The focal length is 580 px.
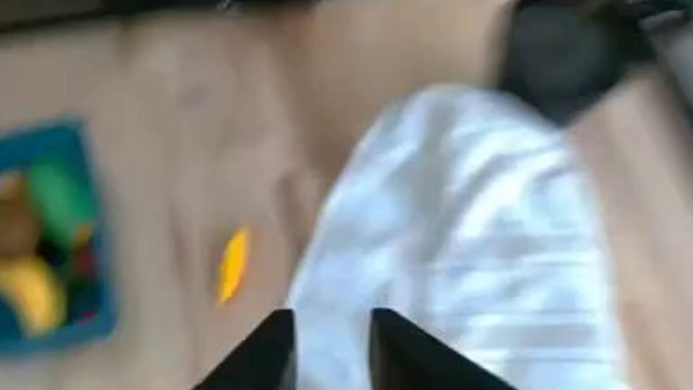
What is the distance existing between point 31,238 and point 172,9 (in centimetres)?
31.5

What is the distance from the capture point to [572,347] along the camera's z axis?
468 millimetres

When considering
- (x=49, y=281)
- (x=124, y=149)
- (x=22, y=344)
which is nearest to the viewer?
(x=22, y=344)

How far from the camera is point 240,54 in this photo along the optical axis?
24.13 inches

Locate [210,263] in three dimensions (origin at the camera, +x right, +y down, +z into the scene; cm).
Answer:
(-12.1, 6.1, 50.1)

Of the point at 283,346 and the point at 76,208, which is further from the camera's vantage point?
the point at 76,208

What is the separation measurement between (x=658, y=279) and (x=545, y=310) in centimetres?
12.6

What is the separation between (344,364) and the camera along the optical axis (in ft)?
1.530

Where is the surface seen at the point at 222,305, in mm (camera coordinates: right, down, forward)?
(-106, 94, 484)

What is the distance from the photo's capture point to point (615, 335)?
50.7 cm

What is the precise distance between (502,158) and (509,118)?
35 millimetres

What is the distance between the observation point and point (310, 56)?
62.0cm

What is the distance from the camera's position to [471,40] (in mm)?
650

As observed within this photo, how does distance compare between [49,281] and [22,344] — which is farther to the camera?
[49,281]

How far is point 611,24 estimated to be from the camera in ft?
1.819

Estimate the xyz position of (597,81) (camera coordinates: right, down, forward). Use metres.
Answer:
(0.211, -0.096, 0.525)

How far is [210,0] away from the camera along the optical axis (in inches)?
25.13

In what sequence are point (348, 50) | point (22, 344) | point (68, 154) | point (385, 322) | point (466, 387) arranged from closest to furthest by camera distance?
point (466, 387) < point (385, 322) < point (22, 344) < point (68, 154) < point (348, 50)

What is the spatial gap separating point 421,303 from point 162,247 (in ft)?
0.760

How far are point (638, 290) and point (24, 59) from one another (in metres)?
0.638

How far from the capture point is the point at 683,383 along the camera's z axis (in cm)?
49.4

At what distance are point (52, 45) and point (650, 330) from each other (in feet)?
2.099

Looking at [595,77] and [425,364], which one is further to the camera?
[595,77]
